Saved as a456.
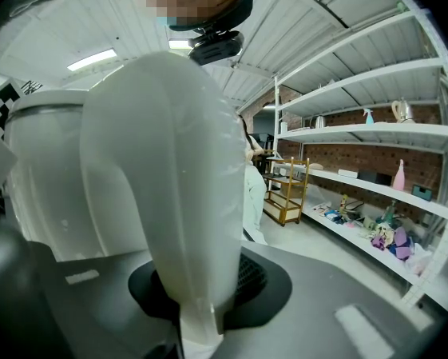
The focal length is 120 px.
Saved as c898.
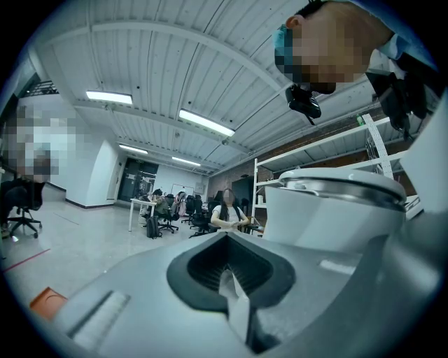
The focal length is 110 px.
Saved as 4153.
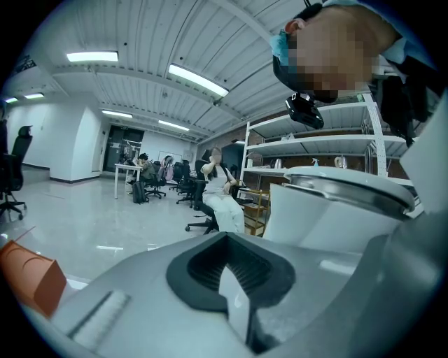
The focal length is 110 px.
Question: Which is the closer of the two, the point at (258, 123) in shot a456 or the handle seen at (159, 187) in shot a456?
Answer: handle seen at (159, 187) in shot a456

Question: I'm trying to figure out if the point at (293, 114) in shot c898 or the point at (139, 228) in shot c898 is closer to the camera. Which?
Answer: point at (293, 114) in shot c898

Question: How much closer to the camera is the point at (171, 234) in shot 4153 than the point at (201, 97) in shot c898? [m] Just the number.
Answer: 0.57

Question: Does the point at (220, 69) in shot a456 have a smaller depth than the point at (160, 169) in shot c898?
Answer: Yes.

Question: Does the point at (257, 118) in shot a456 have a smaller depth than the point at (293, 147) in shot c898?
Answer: No.

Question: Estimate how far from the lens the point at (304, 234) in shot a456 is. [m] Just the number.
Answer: 1.02

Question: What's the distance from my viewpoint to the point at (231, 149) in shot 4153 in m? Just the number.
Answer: 2.65

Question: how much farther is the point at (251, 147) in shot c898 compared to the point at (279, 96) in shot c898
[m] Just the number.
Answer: 1.83

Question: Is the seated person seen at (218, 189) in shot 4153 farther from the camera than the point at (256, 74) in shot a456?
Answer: No.

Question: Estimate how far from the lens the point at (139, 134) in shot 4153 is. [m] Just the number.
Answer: 3.81

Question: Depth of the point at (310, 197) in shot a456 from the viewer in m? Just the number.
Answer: 1.54

